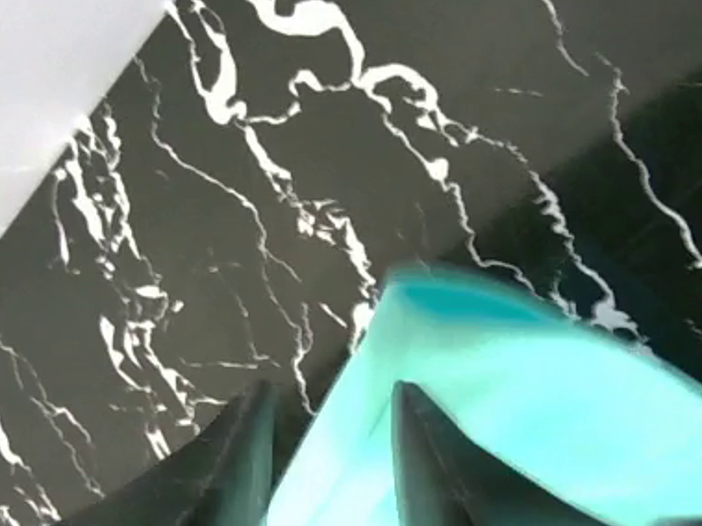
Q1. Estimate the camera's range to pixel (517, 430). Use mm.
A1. 208

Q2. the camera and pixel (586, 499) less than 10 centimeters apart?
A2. No

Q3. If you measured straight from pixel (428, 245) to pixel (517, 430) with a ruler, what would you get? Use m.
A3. 0.065

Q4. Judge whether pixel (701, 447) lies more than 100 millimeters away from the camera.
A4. Yes

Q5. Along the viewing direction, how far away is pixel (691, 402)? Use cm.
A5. 19.3

